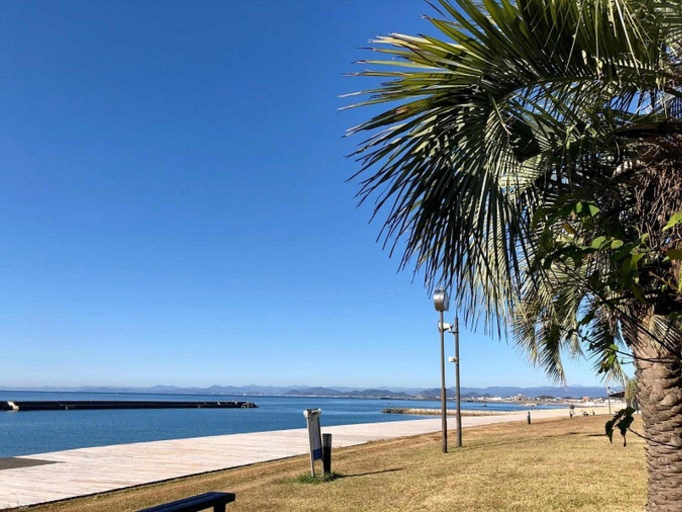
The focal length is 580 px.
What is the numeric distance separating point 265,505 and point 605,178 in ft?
21.4

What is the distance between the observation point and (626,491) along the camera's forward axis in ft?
24.5

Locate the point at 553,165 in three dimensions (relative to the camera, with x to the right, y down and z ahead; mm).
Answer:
(982, -417, 2673)

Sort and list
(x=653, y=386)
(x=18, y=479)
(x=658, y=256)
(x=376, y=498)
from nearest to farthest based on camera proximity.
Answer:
(x=658, y=256), (x=653, y=386), (x=376, y=498), (x=18, y=479)

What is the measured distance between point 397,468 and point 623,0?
31.9 ft

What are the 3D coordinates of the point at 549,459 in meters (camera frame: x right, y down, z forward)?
(3.79, 3.70, 10.51)

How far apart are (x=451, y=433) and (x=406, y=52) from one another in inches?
746

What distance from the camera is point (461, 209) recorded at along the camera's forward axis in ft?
7.70

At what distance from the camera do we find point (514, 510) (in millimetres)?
6613

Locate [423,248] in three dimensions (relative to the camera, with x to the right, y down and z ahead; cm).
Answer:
(38, -4, 264)

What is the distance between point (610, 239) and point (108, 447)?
17.3 m

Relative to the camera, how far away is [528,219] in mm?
2564

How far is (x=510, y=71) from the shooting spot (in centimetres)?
235

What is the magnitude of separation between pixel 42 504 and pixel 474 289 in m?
8.09

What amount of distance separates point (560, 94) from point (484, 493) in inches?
253

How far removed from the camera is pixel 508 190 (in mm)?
2586

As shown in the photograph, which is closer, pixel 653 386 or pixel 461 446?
pixel 653 386

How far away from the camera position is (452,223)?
2.46 m

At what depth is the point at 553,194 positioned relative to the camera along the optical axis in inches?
111

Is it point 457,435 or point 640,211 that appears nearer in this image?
point 640,211

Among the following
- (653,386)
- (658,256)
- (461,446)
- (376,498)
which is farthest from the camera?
(461,446)

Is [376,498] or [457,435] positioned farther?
[457,435]

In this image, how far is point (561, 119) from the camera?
2869mm
